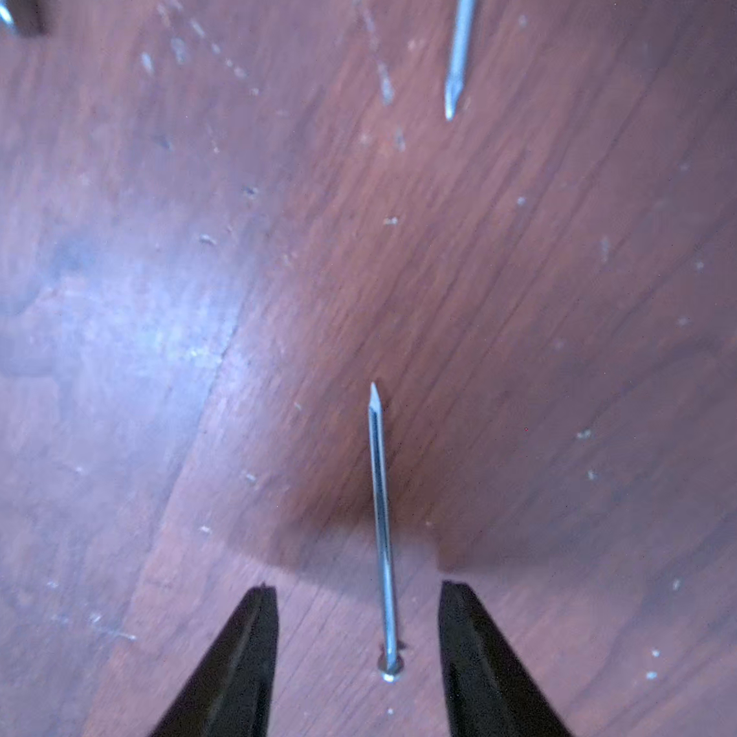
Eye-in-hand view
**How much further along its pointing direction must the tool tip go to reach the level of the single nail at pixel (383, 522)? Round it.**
0.01 m

